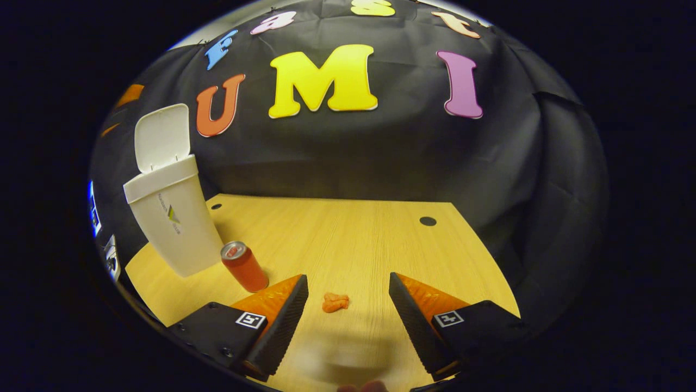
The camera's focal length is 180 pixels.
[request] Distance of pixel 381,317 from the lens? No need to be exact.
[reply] Its depth is about 23cm.
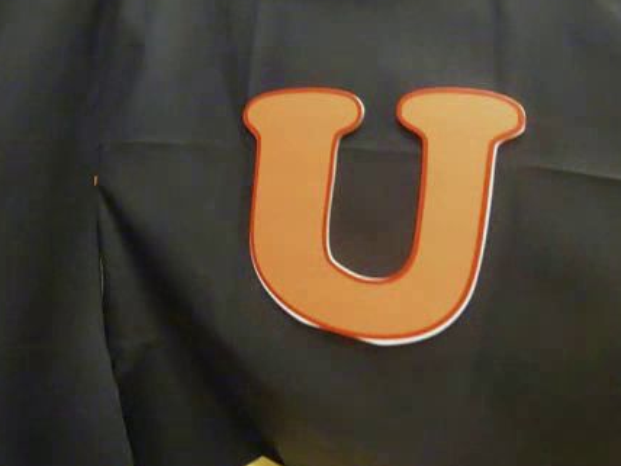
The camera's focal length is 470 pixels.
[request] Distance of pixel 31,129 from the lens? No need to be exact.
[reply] Its depth is about 59cm.
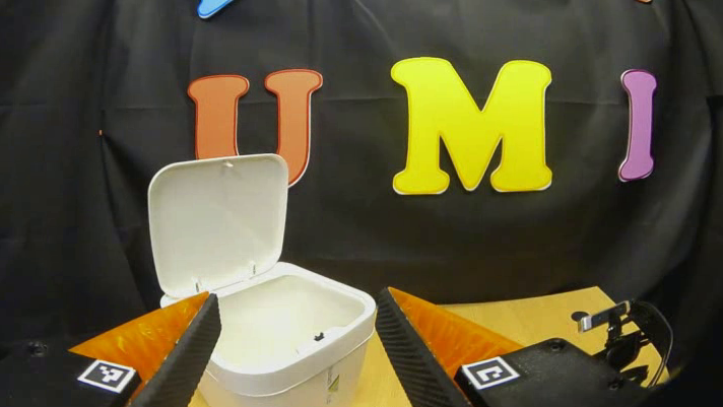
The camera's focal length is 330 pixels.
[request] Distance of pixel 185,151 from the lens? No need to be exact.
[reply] Its depth is about 67cm.
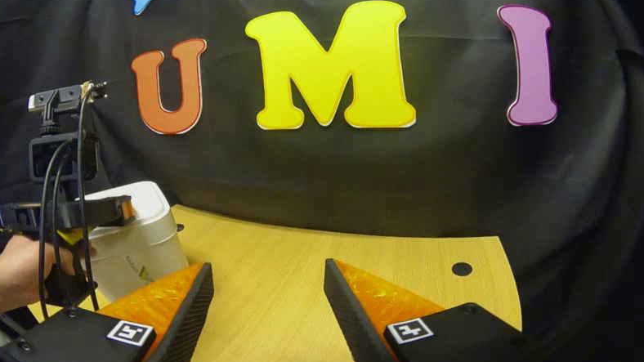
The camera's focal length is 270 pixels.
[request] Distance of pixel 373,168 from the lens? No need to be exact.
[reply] Its depth is about 59cm.
